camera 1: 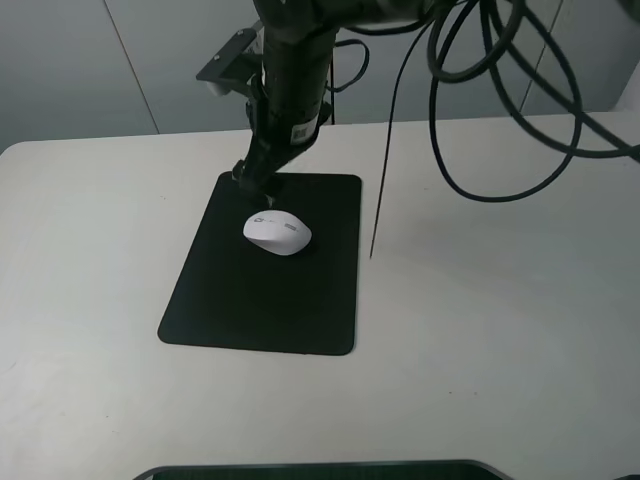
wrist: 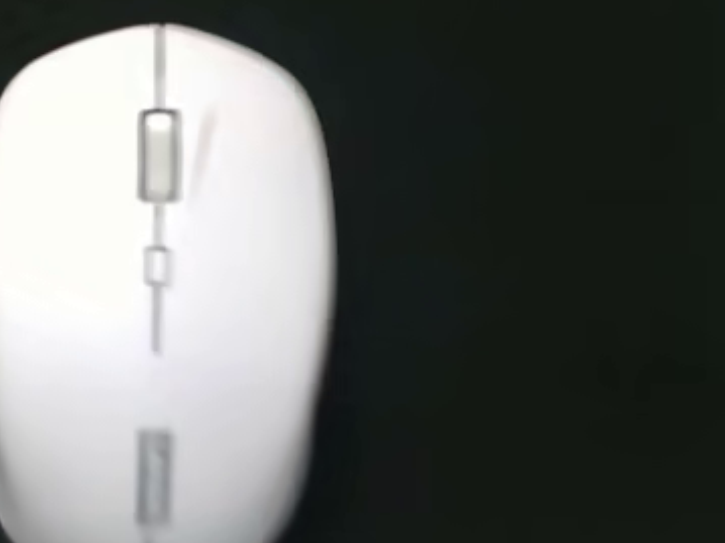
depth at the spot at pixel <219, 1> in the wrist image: 0.228 meters
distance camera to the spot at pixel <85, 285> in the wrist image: 0.201 meters
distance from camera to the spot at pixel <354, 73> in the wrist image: 0.236 meters
